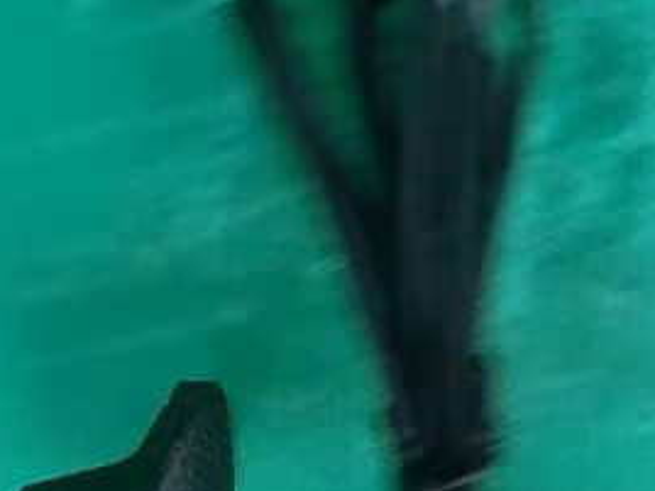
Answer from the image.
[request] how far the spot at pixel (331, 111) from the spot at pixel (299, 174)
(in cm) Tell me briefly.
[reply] Just about 1 cm.
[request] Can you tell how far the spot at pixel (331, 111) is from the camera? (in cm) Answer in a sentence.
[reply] The spot at pixel (331, 111) sits about 17 cm away.
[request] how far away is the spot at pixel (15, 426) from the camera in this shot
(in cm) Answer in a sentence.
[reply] It's 18 cm away.
